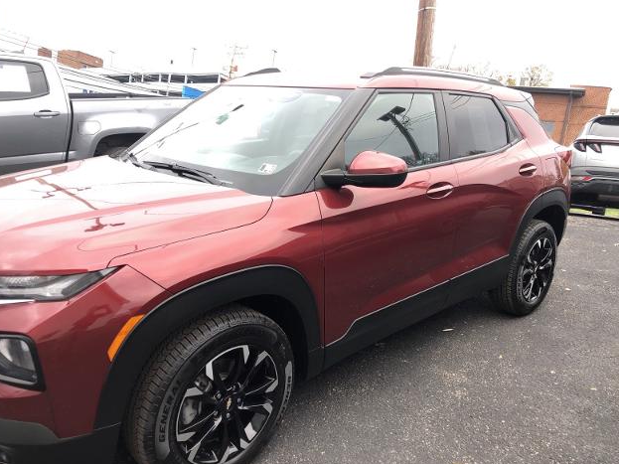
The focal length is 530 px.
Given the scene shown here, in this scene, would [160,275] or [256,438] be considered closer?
[160,275]

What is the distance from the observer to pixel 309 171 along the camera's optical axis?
238 cm

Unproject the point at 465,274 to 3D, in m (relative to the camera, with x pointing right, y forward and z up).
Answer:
(0.98, 3.29, -0.27)

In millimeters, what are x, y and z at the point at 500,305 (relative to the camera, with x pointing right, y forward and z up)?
(1446, 3983, -557)

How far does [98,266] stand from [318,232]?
948 millimetres

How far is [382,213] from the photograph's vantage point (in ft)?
8.48

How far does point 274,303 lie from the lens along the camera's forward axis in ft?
7.47

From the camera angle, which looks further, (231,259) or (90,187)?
(90,187)

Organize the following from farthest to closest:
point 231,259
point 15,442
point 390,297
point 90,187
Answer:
point 390,297 > point 90,187 > point 231,259 > point 15,442

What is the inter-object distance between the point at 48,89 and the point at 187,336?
4704 millimetres

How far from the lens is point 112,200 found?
2116mm

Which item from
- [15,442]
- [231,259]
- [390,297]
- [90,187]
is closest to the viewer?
[15,442]

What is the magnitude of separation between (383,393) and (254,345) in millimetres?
1112

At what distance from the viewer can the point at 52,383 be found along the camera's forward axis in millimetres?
1624

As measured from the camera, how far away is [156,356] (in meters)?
1.87

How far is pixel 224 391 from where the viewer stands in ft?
6.86

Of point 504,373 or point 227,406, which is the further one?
point 504,373

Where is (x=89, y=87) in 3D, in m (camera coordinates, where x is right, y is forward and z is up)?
(-3.87, 9.25, 2.54)

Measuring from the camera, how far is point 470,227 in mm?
3204

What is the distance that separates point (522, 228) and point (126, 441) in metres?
2.91

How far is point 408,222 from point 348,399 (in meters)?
1.02

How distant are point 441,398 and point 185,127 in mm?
2124

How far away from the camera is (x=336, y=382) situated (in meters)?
3.03
